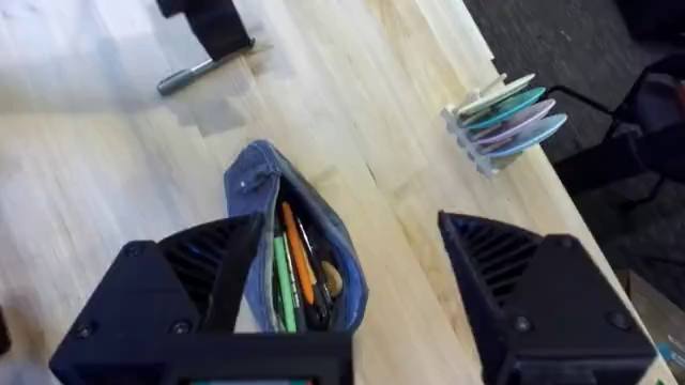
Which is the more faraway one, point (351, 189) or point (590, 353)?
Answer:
point (351, 189)
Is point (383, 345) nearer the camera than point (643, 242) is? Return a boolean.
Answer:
true
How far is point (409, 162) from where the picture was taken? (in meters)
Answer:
0.555
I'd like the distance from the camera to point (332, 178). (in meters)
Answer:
0.507
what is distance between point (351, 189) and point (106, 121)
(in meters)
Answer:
0.293
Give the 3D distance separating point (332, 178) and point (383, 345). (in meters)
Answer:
0.215
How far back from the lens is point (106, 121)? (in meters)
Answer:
0.433
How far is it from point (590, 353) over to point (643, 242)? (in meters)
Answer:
2.327
